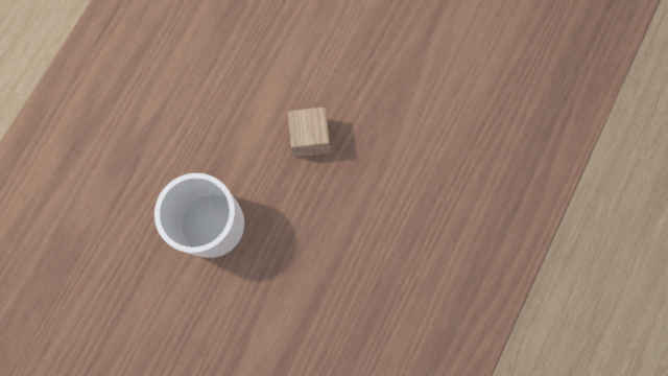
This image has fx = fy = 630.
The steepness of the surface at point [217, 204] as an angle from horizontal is 0 degrees.
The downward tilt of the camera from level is 78 degrees.
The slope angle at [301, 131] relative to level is 0 degrees.
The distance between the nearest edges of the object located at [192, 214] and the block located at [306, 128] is 0.076 metres.
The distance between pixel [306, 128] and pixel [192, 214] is 0.150 metres.
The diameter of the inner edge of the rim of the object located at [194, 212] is 0.066 metres.
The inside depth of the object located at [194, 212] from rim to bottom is 0.073 metres.
